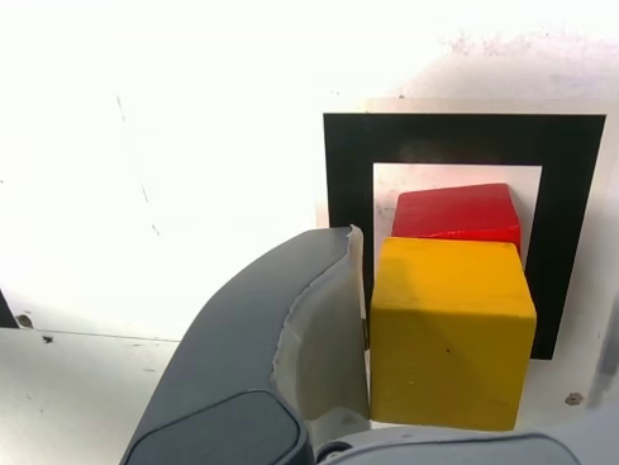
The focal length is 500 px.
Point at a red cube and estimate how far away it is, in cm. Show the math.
Position in the image: (457, 213)
Edge pixels: (397, 203), (518, 218)
Size in the image = √((518 − 397)² + (218 − 203)²) = 122 px
True size ≈ 4.3 cm
Depth = focal length × true size / size in the image = 500 × 4.3 / 122 = 17.6 cm
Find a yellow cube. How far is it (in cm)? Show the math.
Position in the image: (452, 331)
Edge pixels: (370, 327), (533, 339)
Size in the image = √((533 − 370)² + (339 − 327)²) = 163 px
True size ≈ 4.0 cm
Depth = focal length × true size / size in the image = 500 × 4.0 / 163 = 12.3 cm
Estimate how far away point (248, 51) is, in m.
0.173
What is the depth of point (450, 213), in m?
0.167
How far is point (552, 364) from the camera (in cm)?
22.1
